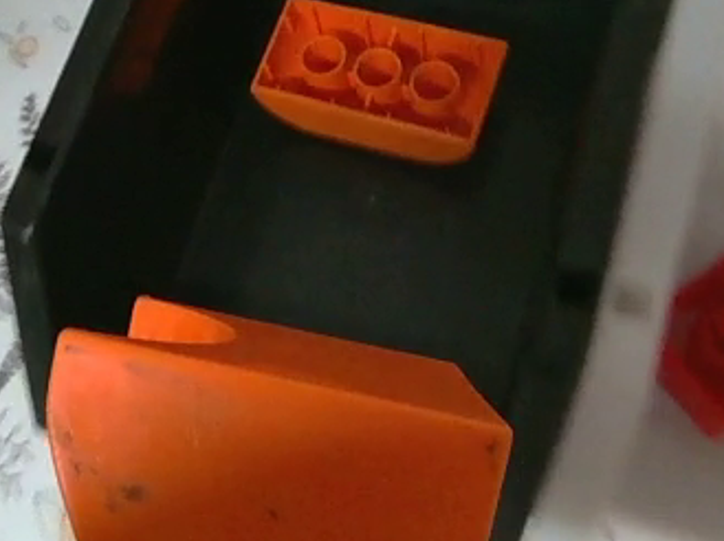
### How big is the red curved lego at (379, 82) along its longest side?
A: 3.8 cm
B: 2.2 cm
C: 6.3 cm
C

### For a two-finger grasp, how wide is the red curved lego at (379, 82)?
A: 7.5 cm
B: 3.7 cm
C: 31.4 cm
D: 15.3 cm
B

